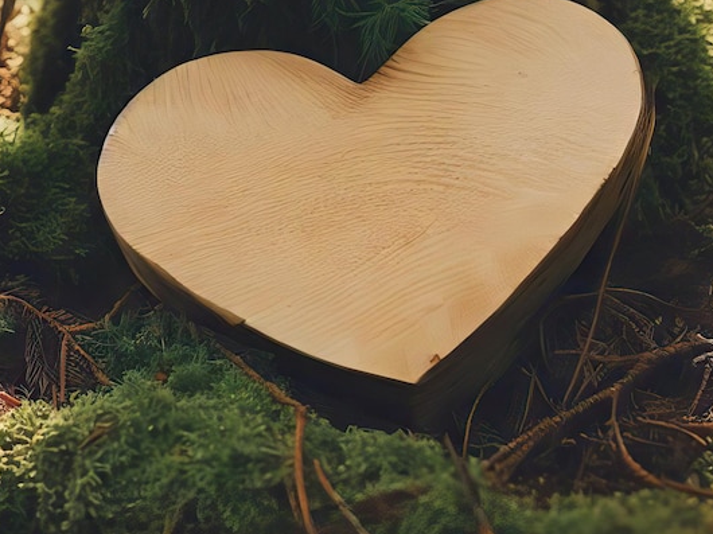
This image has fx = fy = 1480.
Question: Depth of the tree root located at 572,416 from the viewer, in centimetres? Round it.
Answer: About 62 centimetres

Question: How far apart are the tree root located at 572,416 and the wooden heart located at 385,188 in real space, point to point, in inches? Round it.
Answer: About 5 inches

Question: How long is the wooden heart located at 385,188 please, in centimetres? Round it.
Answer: About 23 centimetres

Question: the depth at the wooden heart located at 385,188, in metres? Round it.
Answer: About 0.64 metres

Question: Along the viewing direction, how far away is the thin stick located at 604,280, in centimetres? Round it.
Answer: About 69 centimetres

